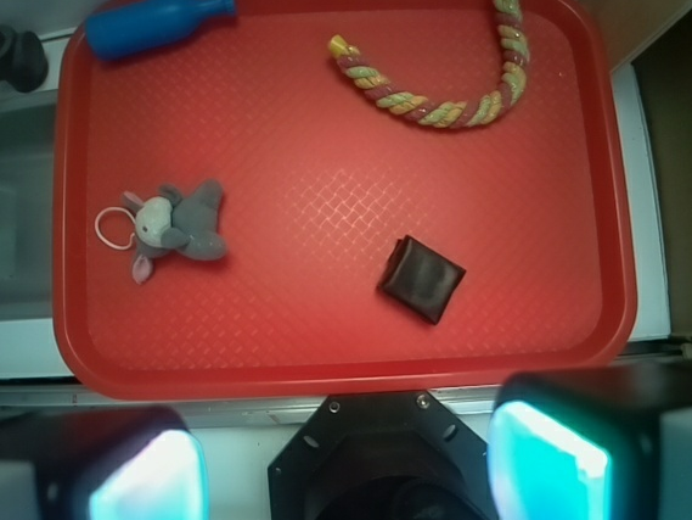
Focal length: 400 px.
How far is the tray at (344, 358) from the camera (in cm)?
28.0
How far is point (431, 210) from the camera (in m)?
0.28
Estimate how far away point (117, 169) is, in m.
0.28
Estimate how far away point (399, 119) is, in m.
0.29
